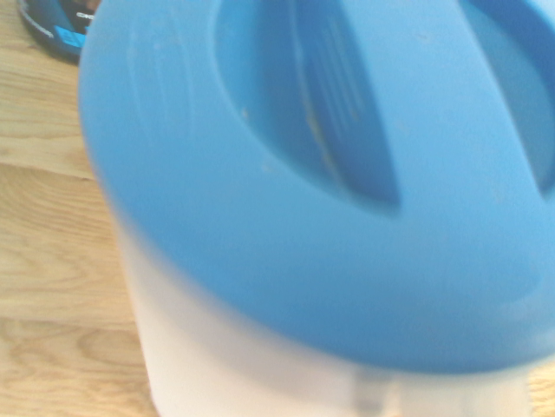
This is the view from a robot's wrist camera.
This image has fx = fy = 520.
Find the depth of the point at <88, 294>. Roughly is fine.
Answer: 0.31 metres
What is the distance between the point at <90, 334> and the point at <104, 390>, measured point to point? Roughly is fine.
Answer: 0.03 metres
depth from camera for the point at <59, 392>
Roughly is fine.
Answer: 0.28 metres
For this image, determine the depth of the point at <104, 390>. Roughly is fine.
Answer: 0.29 metres
